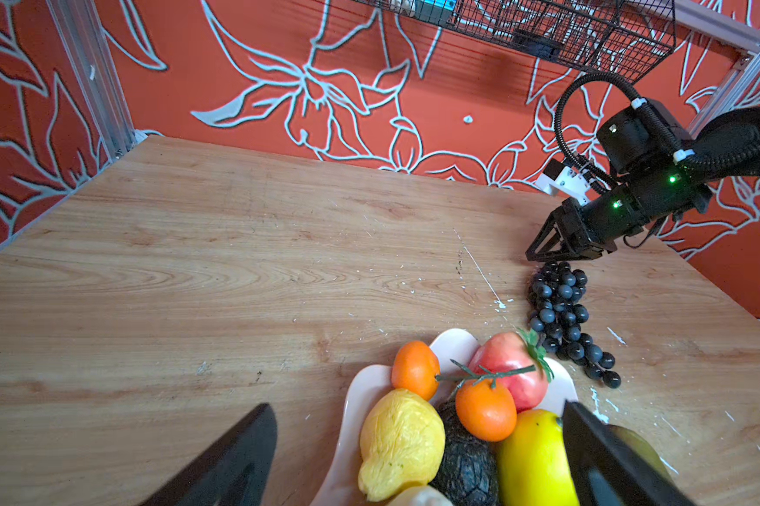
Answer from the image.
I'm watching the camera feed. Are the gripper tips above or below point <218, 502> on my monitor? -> Above.
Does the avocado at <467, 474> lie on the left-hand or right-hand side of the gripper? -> Right.
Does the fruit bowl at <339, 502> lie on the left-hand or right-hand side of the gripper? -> Left.
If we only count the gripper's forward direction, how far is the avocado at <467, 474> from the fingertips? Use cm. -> Around 5.0cm.
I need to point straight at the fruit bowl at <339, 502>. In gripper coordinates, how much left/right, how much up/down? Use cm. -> 4.6cm to the left and 11.9cm down.
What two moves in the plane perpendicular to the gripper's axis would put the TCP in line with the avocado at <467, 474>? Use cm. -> 3.5cm to the right and 12.6cm down.
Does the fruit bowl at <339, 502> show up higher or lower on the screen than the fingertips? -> Lower.
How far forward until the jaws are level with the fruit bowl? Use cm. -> Around 3.3cm.
